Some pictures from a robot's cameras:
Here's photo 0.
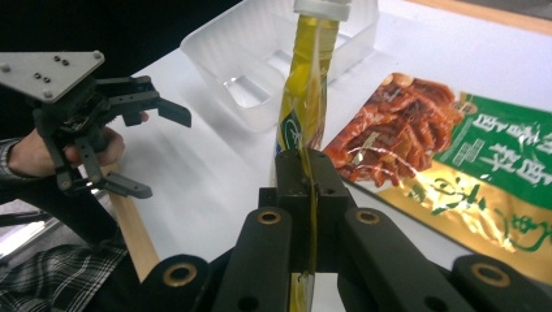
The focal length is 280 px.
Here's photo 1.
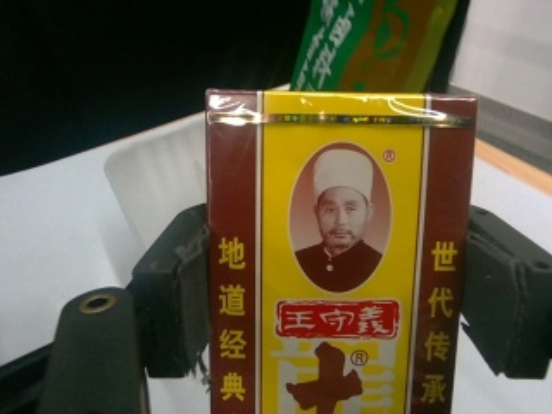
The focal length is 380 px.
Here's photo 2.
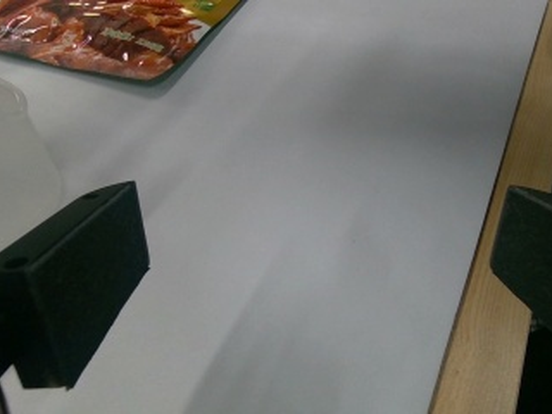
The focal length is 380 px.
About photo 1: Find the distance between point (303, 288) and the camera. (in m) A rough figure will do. Around 0.08 meters
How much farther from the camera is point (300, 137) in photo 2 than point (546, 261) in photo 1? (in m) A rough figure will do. 0.14 meters
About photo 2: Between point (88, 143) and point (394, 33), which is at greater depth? Point (394, 33)
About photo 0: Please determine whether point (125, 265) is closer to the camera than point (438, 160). No
